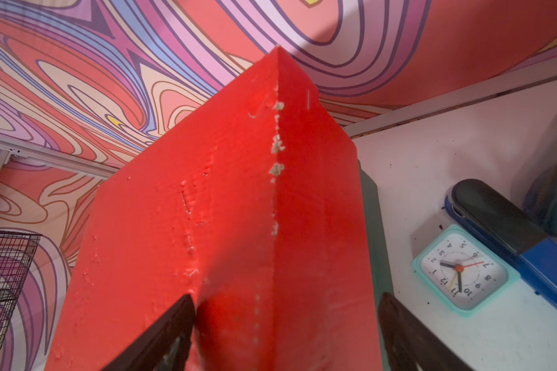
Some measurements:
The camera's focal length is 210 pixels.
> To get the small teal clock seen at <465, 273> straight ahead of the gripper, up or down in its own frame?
down
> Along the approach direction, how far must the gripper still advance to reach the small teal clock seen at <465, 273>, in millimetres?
80 millimetres
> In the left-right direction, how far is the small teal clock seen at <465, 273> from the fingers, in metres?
0.164 metres right
